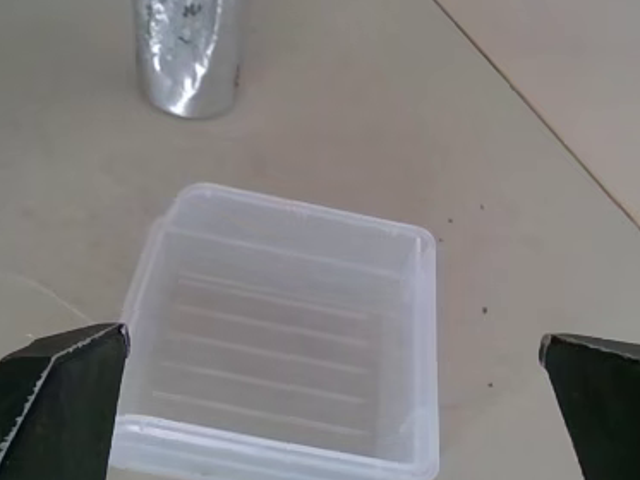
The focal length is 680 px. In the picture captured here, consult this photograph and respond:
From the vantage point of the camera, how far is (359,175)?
0.344 metres

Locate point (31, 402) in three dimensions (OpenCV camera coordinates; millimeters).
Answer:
(-30, 17, 67)

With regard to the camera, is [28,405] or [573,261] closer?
[28,405]

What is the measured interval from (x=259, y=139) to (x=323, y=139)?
0.111 feet

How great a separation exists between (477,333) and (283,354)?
0.282 feet

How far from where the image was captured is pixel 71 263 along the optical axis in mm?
270

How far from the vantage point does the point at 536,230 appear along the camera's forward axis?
1.135 feet

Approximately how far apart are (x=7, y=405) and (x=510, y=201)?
1.052 feet

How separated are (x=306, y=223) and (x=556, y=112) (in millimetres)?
203

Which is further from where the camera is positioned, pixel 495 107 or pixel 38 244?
pixel 495 107

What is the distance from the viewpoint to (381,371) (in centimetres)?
26.4

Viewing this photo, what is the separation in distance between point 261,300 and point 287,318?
1.3cm

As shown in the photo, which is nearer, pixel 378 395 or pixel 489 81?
pixel 378 395

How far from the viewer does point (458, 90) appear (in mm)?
417

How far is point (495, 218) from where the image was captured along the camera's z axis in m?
0.345

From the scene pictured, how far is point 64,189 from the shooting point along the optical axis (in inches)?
11.66

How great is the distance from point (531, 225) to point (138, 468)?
227 mm

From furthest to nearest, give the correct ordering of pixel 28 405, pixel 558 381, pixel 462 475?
pixel 462 475 → pixel 558 381 → pixel 28 405

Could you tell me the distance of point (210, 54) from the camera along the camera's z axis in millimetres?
318

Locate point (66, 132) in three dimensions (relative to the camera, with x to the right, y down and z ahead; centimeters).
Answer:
(-12.2, -5.1, 32.1)

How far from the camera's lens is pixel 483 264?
0.320 meters

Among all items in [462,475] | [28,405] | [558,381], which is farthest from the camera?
[462,475]

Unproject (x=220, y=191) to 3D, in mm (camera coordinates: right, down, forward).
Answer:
(-46, -22, 311)
